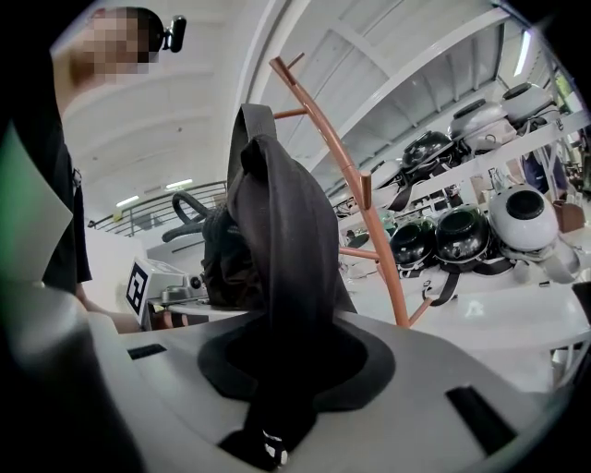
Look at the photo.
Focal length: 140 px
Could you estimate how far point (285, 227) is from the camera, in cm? 7.9
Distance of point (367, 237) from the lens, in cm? 104.3
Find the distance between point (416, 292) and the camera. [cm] 59.4
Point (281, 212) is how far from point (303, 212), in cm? 1.3
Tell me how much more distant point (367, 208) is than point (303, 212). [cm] 22.8
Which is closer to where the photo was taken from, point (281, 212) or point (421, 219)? point (281, 212)
